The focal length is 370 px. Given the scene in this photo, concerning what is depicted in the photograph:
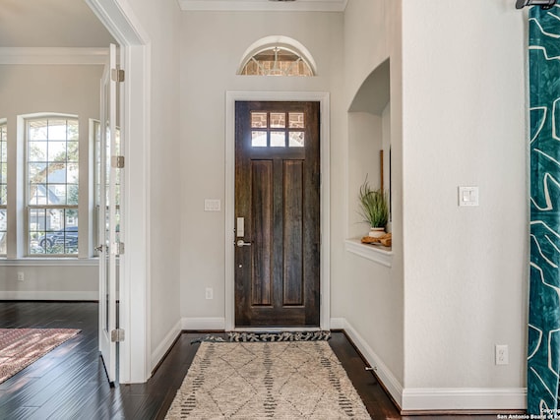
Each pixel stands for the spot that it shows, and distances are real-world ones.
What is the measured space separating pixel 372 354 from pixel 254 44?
3.07 metres

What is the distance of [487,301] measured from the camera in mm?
2199

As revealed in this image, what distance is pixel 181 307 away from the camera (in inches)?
141

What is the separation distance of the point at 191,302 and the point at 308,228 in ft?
4.51

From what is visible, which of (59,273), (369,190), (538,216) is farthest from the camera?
(59,273)

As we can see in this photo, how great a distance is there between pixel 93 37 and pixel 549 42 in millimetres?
4571

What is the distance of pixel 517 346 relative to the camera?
2201mm

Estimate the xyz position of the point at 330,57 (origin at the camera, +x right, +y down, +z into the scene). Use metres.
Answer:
(0.51, -1.54, 3.72)

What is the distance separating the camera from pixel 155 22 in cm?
275

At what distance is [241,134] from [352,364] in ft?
7.58

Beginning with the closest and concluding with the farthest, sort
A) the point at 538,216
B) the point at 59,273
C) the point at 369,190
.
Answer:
the point at 538,216 < the point at 369,190 < the point at 59,273

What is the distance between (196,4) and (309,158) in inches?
74.7

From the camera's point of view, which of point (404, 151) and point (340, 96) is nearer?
point (404, 151)

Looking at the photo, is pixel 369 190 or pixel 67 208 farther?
pixel 67 208

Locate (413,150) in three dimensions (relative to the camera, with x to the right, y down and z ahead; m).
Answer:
(0.79, -0.35, 2.19)

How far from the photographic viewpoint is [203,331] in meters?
3.56

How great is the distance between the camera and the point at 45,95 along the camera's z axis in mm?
4752

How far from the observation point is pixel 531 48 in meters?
2.14

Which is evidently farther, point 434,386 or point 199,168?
point 199,168

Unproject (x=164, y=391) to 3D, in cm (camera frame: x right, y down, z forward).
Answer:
(-75, 118, 234)

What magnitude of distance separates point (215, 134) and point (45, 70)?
115 inches

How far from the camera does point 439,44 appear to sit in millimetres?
2194

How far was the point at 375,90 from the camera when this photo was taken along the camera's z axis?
317 cm
